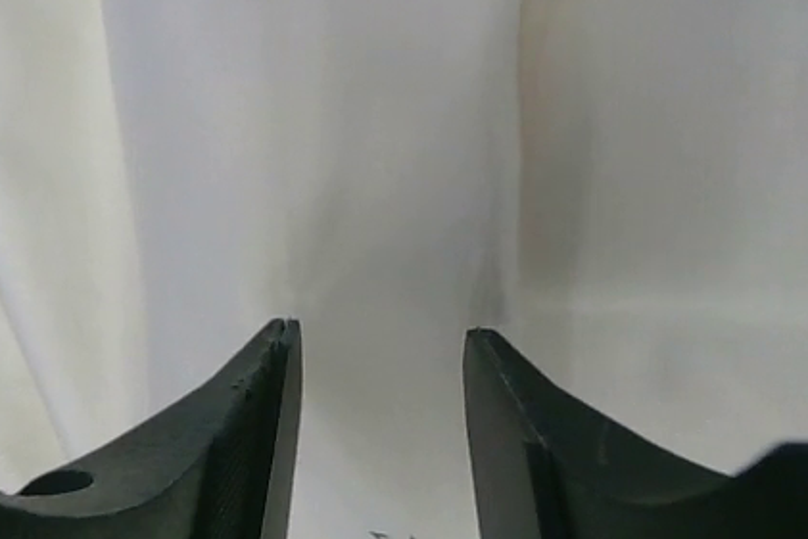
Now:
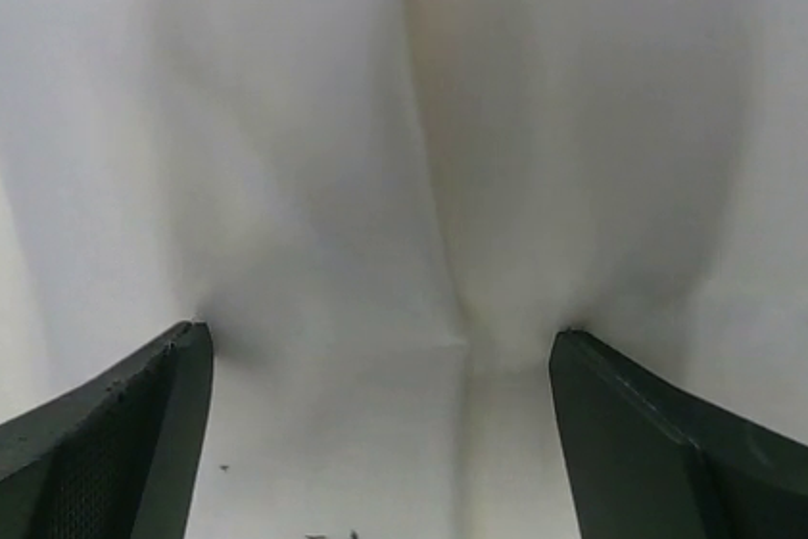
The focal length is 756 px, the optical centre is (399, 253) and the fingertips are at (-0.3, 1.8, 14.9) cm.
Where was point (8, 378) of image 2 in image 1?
[108, 370]
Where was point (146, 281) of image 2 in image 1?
[247, 279]
